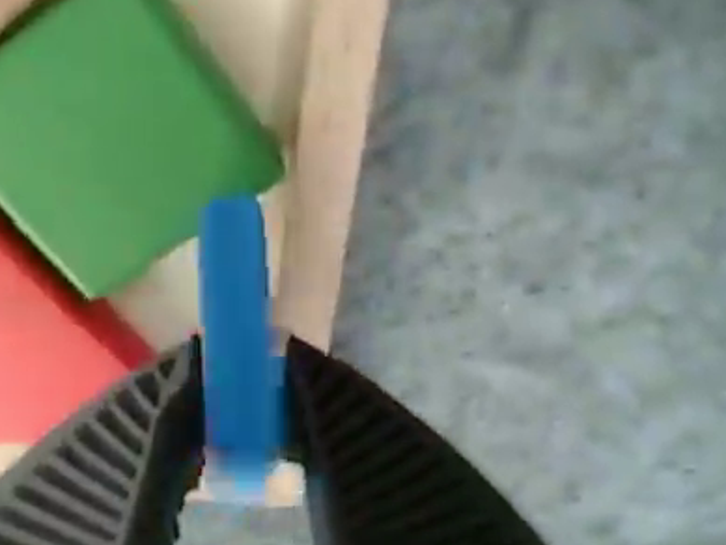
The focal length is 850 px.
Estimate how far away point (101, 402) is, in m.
0.105
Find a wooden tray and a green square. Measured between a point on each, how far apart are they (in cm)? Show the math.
Wooden tray: pixel (342, 99), depth ≈ 11.1 cm
Green square: pixel (99, 127), depth ≈ 10.9 cm
Difference in the image plane ≈ 3.2 cm
Depth difference = 11.1 - 10.9 = 0.2 cm
Total distance = √(difference in the image plane² + depth difference²) = √(3.2² + 0.2²) = 3.2 cm
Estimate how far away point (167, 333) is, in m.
0.133
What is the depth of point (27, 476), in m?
0.093
